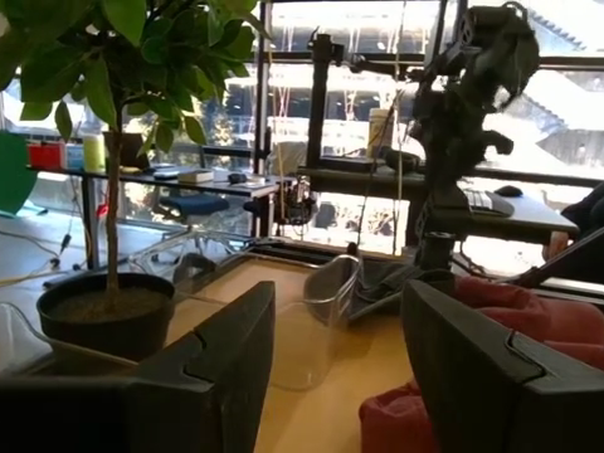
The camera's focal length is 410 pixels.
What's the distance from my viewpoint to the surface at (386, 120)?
58 inches.
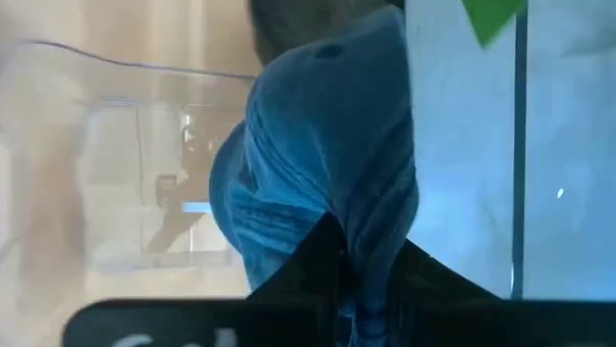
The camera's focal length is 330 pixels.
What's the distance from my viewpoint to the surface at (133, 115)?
11 inches.
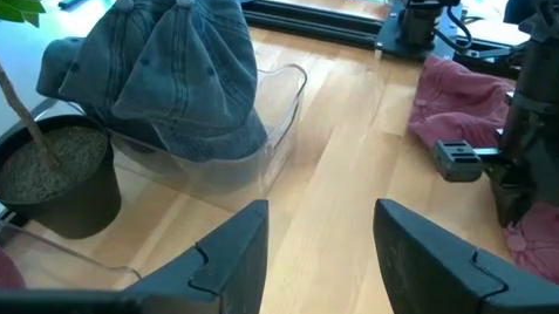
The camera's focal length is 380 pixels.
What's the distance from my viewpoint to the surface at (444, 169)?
15 inches.
